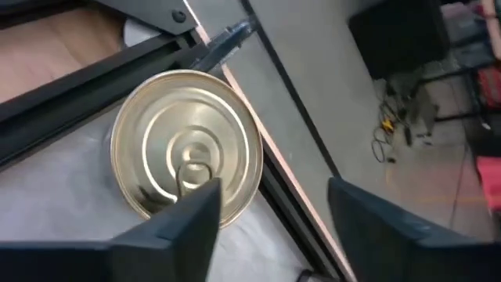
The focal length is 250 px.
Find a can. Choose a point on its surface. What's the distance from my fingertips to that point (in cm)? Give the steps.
Where the fingertips would meet: pixel (276, 188), depth ≈ 11.0 cm
Can: pixel (185, 140), depth ≈ 13.4 cm
Ahead = object depth - fingertip depth = 13.4 - 11.0 = 2.4 cm
Right of the fingertips ≈ -4.6 cm
Down from the fingertips ≈ -2.1 cm
Distance = sqrt(ahead^2 + right^2 + down^2) = sqrt(2.4^2 + (-4.6)^2 + (-2.1)^2) = 5.6 cm
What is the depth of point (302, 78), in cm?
162.3
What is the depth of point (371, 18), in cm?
194.7
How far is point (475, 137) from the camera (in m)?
3.52
